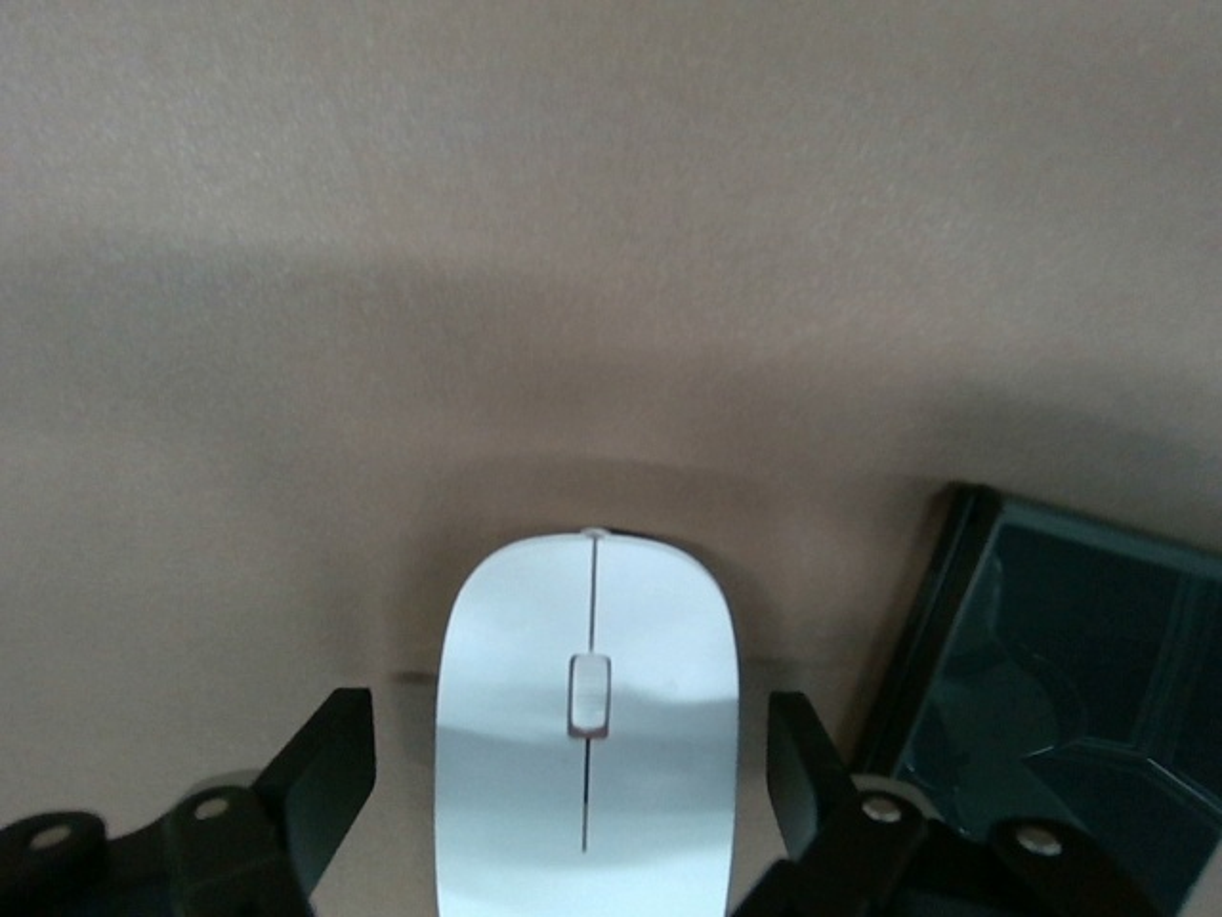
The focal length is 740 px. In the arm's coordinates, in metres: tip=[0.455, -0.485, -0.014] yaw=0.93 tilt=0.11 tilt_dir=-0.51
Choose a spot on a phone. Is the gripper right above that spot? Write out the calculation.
Phone: pixel (1072, 690)
Going straight down, the gripper lands at: (570, 746)
Error right in the picture ≈ 0.098 m
Error up in the picture ≈ 0.021 m
Picture right, in the arm's axes = (cos(yaw), sin(yaw)) = (cos(0.93), sin(0.93)) = (0.598, 0.802)
Picture up, in the arm's axes = (-sin(yaw), cos(yaw)) = (-0.802, 0.598)
Move = error right × picture right + error up × picture up = 0.098 × (0.598, 0.802) + 0.021 × (-0.802, 0.598) = (0.042, 0.091) m
Goal = tip + move = (0.455, -0.485) + (0.042, 0.091) = (0.497, -0.394) m
Distance to move = √(0.042² + 0.091²) = 0.100 m
Lined up (within 0.02 m)? 0.100 ≥ 0.02, so no
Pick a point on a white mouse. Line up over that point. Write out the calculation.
White mouse: pixel (589, 736)
Going straight down, the gripper lands at: (570, 746)
Error right in the picture ≈ 0.005 m
Error up in the picture ≈ 0.021 m
Picture right, in the arm's axes = (cos(yaw), sin(yaw)) = (cos(0.93), sin(0.93)) = (0.598, 0.802)
Picture up, in the arm's axes = (-sin(yaw), cos(yaw)) = (-0.802, 0.598)
Move = error right × picture right + error up × picture up = 0.005 × (0.598, 0.802) + 0.021 × (-0.802, 0.598) = (-0.014, 0.017) m
Goal = tip + move = (0.455, -0.485) + (-0.014, 0.017) = (0.441, -0.468) m
Distance to move = √((-0.014)² + 0.017²) = 0.022 m
Lined up before moving (within 0.02 m)? 0.022 ≥ 0.02, so no
